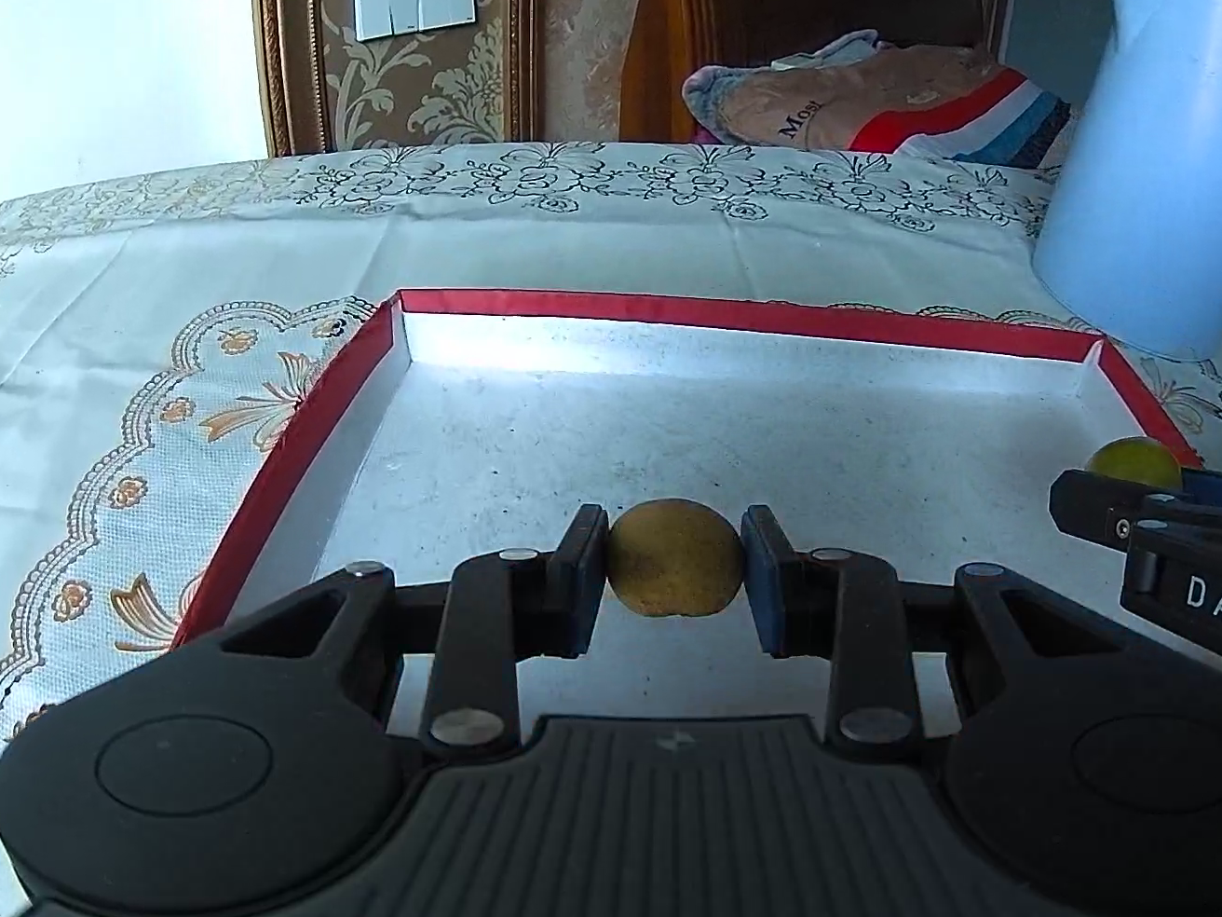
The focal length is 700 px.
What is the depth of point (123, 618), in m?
0.161
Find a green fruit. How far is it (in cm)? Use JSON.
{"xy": [1133, 458], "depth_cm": 17.2}
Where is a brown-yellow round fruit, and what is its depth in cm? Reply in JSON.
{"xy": [673, 558], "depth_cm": 13.4}
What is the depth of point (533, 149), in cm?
51.4
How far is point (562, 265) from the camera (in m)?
0.364
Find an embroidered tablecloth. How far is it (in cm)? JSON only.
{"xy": [121, 311], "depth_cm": 30.0}
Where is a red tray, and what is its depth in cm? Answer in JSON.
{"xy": [738, 311], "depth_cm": 27.7}
